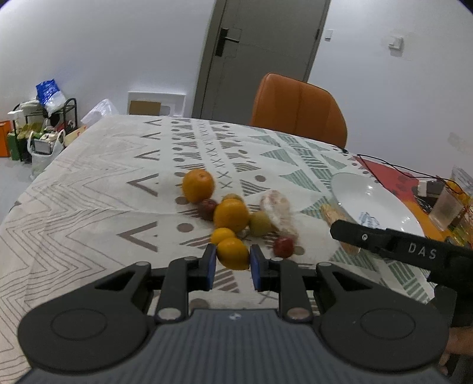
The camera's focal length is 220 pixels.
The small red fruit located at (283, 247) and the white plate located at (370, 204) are 252 millimeters apart.
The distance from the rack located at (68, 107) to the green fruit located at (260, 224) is 1773 millimeters.
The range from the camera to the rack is 1212 millimeters.
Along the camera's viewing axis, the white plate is 358 millimeters out.
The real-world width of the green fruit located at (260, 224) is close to 24 millimeters.
